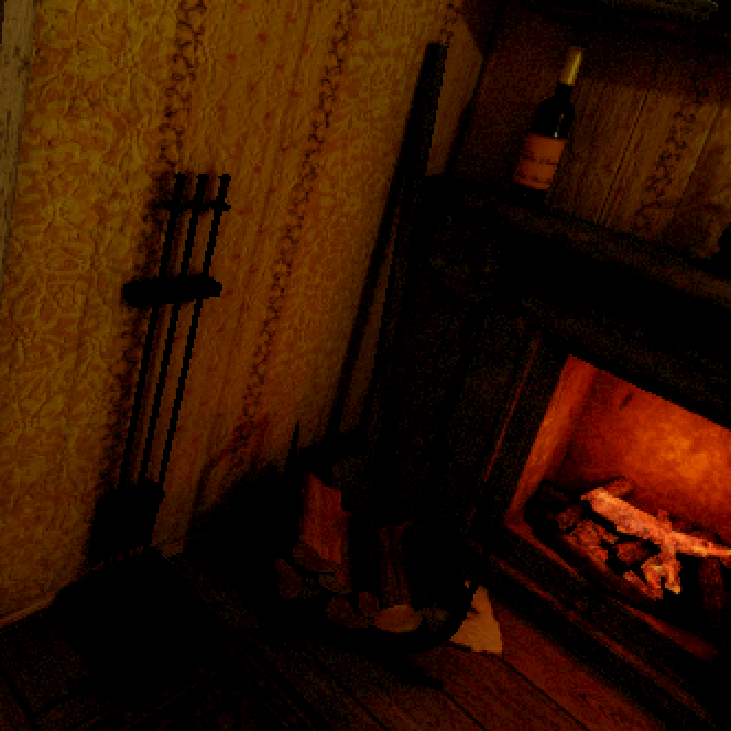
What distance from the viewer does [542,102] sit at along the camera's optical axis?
2069mm

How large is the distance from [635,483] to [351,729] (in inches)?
56.3

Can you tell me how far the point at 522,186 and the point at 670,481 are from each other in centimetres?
124

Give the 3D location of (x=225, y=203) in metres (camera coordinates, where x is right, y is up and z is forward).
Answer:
(-0.33, 0.38, 1.58)

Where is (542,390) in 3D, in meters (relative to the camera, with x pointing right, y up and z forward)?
(0.55, -0.06, 2.43)

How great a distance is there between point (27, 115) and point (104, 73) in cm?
18

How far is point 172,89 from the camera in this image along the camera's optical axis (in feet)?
4.56

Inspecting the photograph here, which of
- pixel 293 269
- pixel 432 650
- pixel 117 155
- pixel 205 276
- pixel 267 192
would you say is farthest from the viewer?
pixel 432 650

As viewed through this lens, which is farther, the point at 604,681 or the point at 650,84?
the point at 604,681

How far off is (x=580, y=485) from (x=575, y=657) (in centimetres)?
70

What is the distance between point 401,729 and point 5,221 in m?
1.57

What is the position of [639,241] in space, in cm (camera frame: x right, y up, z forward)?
(75, 37, 210)

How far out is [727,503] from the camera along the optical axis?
2658 mm

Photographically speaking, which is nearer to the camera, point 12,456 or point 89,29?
point 89,29

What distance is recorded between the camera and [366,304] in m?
2.41

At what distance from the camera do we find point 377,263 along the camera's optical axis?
2340mm

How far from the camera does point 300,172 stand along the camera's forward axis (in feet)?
6.02

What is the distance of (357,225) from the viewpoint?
2152mm

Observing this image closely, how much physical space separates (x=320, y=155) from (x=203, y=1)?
591 mm

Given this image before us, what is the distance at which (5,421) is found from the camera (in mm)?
1471

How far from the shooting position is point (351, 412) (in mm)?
2670

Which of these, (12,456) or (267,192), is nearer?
(12,456)

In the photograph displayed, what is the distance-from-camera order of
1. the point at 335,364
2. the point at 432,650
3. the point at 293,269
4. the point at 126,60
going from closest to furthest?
1. the point at 126,60
2. the point at 293,269
3. the point at 432,650
4. the point at 335,364
